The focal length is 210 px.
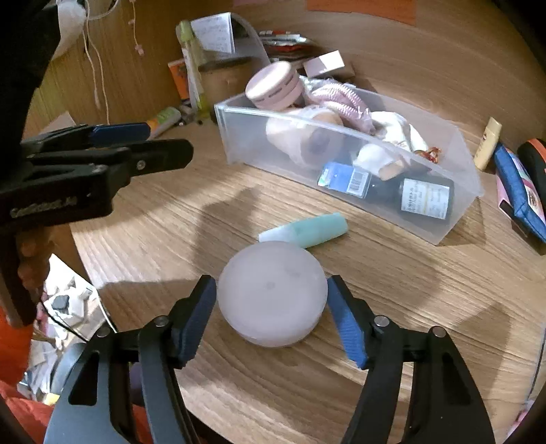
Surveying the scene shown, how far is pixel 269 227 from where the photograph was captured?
180 millimetres

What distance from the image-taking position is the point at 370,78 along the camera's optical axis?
0.951 feet

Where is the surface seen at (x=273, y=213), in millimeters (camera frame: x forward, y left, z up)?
(191, -4, 12)

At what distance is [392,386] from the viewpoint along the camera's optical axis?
0.135 ft

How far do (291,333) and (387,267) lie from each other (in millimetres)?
98

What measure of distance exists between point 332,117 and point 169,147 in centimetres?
15.3

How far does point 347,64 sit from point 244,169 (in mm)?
278

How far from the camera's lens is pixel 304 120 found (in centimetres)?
15.0

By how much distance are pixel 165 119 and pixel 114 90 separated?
134 millimetres

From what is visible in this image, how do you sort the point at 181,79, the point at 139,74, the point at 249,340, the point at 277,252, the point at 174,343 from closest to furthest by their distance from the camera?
the point at 174,343, the point at 249,340, the point at 277,252, the point at 139,74, the point at 181,79

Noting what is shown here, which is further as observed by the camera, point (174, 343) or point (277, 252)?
point (277, 252)

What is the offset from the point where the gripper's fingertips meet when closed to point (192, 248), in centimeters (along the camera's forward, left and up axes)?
(4.3, 6.7, 1.8)

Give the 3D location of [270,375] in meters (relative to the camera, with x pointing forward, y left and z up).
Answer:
(0.106, 0.000, -0.091)

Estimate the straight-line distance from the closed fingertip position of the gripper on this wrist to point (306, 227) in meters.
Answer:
0.054

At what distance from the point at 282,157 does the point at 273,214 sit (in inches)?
2.27

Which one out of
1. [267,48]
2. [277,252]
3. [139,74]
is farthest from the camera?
[139,74]

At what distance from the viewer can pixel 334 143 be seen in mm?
151

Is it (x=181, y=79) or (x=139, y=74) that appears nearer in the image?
(x=139, y=74)

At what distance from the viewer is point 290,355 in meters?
0.114

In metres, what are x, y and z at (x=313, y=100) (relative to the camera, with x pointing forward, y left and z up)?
(0.184, -0.044, 0.129)

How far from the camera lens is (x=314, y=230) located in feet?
0.524

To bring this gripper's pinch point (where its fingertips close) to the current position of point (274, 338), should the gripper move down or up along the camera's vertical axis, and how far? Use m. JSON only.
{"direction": "down", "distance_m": 0.019}

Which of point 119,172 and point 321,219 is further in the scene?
point 321,219

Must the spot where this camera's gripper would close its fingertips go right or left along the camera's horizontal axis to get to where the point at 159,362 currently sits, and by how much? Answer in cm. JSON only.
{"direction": "left", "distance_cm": 3.7}

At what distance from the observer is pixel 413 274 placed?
13.8 cm

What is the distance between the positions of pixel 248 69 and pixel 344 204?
0.265 m

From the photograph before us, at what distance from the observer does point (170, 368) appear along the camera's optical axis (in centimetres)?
5.4
